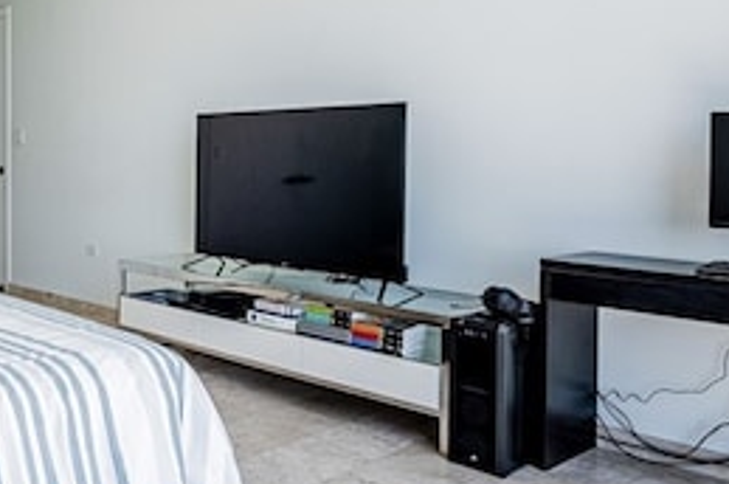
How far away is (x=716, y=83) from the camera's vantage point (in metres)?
2.93

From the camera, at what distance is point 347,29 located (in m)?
3.70

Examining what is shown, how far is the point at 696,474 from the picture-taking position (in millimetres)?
3048

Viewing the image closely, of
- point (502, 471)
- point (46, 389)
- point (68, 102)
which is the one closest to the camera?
point (46, 389)

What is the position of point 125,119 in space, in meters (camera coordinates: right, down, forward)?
(-1.46, -0.75, 4.61)

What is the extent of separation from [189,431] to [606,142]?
1.95 m

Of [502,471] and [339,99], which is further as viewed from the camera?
[339,99]

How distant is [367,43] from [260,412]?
169 centimetres

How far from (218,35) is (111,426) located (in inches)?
115

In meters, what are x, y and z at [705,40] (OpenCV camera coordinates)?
(1.07, -0.68, 2.93)

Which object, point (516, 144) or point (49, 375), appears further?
point (516, 144)

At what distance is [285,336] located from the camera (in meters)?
3.41

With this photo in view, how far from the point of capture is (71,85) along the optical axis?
16.0 feet

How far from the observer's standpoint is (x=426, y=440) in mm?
3148

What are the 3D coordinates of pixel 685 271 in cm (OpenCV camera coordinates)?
(91, 7, 270)

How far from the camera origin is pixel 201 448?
190 cm

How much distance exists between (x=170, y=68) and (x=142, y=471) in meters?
3.08

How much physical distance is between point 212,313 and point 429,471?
127cm

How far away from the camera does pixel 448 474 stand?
284 cm

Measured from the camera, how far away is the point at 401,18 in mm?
3546

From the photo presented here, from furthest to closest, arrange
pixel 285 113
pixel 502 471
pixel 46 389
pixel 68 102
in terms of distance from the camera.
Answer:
1. pixel 68 102
2. pixel 285 113
3. pixel 502 471
4. pixel 46 389

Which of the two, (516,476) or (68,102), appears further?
(68,102)

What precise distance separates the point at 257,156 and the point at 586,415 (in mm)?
1695
